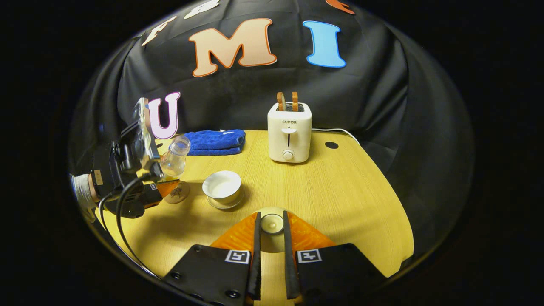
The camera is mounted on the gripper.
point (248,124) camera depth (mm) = 642
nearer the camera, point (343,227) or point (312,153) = point (343,227)
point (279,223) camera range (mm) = 124
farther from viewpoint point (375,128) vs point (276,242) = point (375,128)
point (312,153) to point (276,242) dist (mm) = 397
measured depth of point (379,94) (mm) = 416
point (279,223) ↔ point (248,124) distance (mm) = 591
